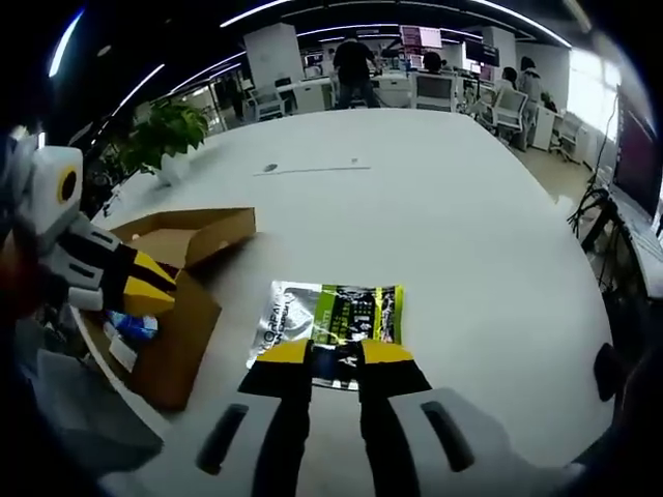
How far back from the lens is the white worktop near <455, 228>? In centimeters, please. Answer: 29.3 cm
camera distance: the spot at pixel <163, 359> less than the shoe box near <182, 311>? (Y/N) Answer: Y
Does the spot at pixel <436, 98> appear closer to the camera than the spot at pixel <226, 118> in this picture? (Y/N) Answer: Y
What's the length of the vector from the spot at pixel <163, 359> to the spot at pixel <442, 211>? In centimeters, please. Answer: 43.0 cm
